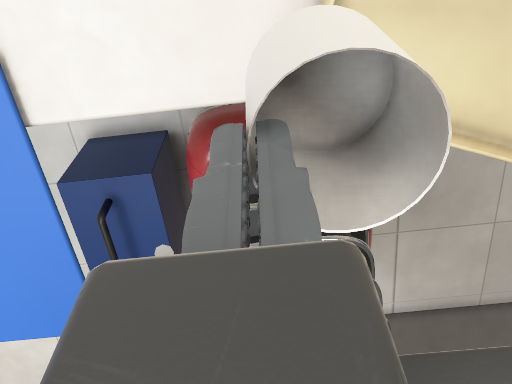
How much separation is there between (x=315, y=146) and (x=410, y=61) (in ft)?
0.30

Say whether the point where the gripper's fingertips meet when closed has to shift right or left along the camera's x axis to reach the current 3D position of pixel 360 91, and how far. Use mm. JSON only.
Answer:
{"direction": "right", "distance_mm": 50}

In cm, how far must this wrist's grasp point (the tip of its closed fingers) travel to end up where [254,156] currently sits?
1.0

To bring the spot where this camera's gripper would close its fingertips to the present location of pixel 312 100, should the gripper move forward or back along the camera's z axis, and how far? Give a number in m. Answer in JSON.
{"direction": "forward", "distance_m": 0.049}

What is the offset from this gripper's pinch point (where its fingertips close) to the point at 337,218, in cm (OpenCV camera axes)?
(3.3, 2.8, 1.1)

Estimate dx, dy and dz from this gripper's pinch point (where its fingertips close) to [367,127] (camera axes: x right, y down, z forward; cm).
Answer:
(5.6, -1.3, 5.7)

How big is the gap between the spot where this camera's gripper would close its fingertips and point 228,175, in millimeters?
41

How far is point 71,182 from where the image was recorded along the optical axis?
1039 mm

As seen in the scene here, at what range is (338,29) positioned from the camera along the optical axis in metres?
0.16

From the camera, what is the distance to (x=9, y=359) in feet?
5.57

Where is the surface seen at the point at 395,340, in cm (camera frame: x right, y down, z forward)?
(45.9, 48.9, 151.2)

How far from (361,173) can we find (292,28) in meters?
0.07

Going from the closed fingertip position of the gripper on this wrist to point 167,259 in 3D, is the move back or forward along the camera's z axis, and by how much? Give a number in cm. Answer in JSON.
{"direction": "back", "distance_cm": 11.7}

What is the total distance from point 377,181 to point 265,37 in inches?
3.05

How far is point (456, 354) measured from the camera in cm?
6.2

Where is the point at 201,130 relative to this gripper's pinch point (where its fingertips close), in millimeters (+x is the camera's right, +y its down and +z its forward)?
(-123, -122, 879)

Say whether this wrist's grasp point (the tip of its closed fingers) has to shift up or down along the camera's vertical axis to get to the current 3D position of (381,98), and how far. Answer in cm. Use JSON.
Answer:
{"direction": "up", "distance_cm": 2.6}

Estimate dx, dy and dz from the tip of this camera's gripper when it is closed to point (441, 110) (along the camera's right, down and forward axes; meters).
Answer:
(0.064, -0.009, -0.014)

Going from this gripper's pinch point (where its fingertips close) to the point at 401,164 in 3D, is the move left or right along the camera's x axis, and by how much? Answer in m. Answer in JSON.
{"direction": "right", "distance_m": 0.060}

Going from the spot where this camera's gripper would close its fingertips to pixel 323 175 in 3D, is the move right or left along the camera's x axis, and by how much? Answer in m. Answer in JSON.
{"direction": "right", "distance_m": 0.032}
